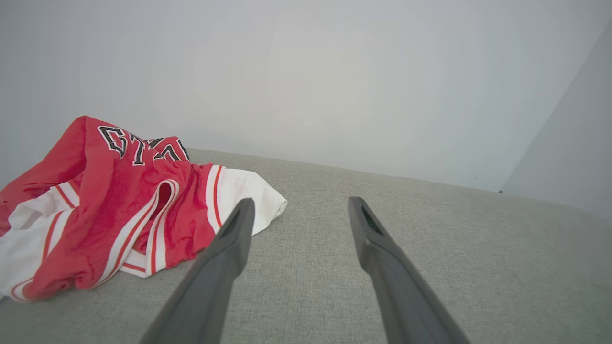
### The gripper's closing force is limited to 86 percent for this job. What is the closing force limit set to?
86 percent

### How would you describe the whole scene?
Two dark gripper fingers reach in from the bottom over a plain grey surface. A rumpled red and white garment with striped trim lies on the left, and the rest of the surface looks mostly empty. Pale, plain walls rise behind it.

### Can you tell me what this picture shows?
A crumpled red and white garment with dark lettering lies on a grey surface, with two dark gripper fingers in the foreground.

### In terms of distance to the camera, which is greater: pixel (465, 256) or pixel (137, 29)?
pixel (137, 29)

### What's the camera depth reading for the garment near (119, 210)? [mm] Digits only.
218

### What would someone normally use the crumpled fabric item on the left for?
It looks like a piece of clothing, which is normally worn on the body.

